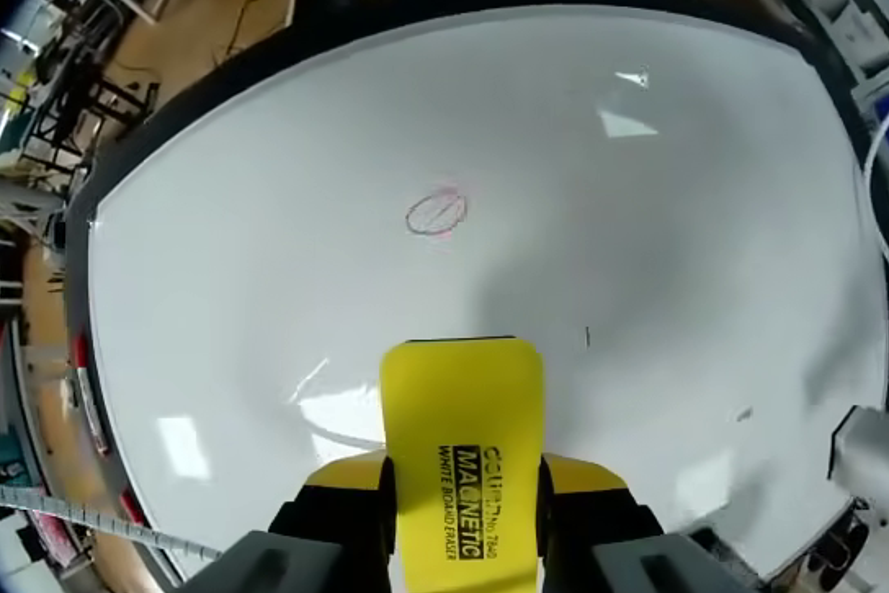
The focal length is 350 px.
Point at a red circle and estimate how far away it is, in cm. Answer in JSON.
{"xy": [437, 213], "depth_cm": 18.5}
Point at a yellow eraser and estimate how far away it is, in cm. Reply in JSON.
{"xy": [461, 417], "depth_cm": 9.4}
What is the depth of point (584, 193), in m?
0.181
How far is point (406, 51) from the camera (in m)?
0.185
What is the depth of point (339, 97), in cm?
18.8
